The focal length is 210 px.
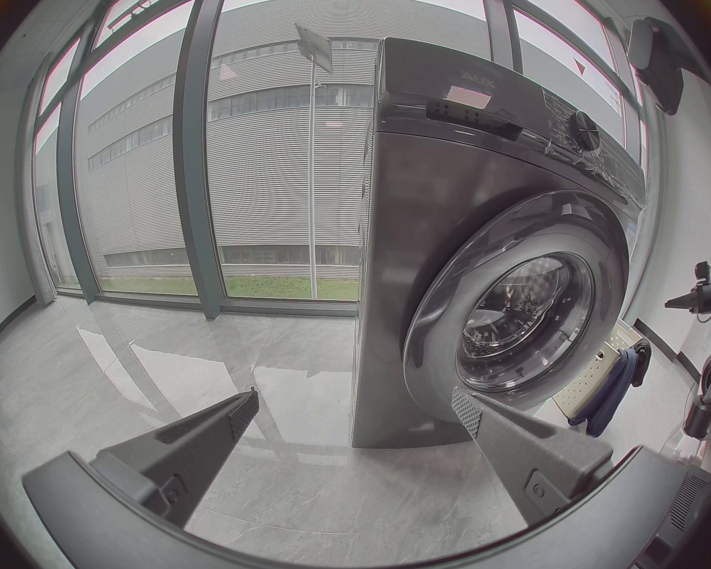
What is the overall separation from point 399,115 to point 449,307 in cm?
23.0

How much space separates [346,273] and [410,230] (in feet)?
2.84

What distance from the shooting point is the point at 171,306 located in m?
1.08

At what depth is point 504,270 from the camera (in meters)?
0.24

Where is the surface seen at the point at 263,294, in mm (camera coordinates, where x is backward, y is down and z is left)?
(-1141, 56, 534)

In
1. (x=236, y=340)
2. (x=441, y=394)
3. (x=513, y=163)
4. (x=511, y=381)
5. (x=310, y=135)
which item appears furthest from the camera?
(x=236, y=340)

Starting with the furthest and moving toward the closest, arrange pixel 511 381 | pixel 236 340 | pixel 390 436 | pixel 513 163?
pixel 236 340, pixel 390 436, pixel 511 381, pixel 513 163

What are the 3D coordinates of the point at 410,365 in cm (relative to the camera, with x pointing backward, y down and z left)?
(-29.1, 12.0, -8.1)

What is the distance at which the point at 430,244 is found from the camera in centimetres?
24.6

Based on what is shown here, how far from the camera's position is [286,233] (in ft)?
3.25

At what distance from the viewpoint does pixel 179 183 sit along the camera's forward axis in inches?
27.87

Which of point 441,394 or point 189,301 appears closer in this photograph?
point 441,394

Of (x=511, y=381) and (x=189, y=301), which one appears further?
(x=189, y=301)

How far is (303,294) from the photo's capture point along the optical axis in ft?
3.77

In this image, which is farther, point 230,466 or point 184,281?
point 184,281

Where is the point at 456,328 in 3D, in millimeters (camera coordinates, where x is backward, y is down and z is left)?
(-273, 62, -143)

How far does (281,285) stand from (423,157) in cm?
105.4

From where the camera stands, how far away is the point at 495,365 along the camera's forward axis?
0.41 meters

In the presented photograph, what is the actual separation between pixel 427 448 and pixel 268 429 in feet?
1.63

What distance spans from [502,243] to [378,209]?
0.15 m

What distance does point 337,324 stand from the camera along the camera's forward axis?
1069mm

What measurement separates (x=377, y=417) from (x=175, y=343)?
1030 millimetres

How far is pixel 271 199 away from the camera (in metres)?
0.91
